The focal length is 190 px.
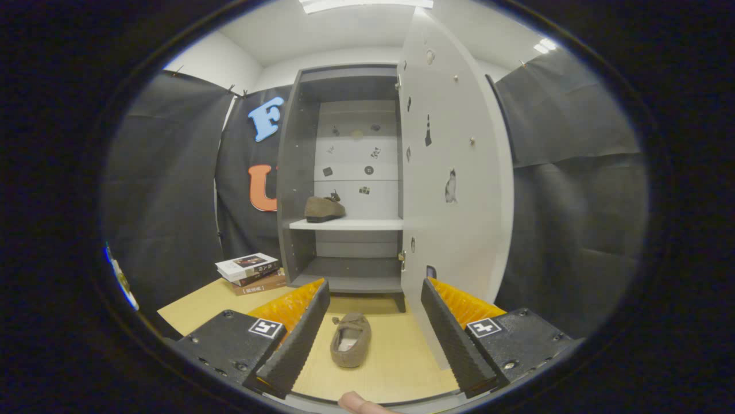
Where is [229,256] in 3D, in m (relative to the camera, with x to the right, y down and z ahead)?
(-0.948, 0.319, 0.945)

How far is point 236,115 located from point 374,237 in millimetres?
1377

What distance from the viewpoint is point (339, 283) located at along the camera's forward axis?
502 mm

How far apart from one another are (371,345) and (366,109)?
0.993m

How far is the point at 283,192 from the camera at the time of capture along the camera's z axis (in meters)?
0.486

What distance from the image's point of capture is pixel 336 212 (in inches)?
25.61

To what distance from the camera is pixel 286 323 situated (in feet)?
0.268

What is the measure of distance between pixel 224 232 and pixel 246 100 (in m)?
1.131

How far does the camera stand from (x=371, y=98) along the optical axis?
27.58 inches

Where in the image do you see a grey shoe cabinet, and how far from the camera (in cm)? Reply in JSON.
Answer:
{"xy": [298, 173], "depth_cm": 58.5}

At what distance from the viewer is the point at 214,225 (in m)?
0.876

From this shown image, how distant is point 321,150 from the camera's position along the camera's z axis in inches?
29.40

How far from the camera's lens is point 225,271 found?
536mm

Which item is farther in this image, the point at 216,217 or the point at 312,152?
the point at 216,217

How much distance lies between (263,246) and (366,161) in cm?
78.6

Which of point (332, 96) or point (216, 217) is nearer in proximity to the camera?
point (332, 96)

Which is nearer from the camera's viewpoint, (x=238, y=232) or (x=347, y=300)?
(x=347, y=300)

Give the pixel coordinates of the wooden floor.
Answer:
[396, 356]

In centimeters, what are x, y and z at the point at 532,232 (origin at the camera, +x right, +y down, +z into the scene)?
(84.8, 11.1, 73.8)
